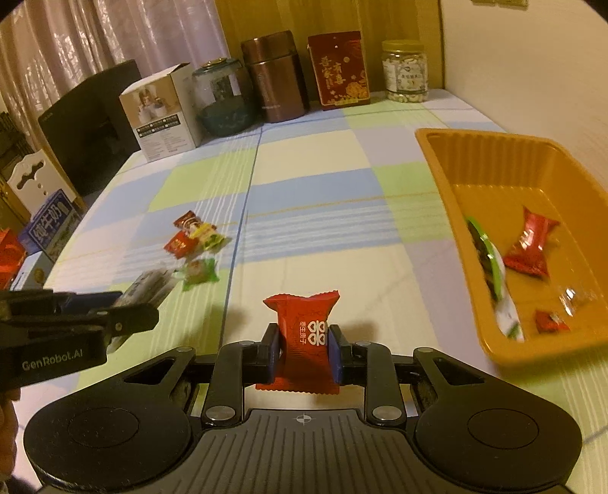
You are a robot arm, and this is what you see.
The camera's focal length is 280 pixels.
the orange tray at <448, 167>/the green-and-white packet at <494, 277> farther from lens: the orange tray
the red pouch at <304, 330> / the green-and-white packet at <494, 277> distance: 0.155 meters
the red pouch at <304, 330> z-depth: 0.137 meters
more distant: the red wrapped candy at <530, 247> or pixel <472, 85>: pixel <472, 85>
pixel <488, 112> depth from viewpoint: 0.432 meters
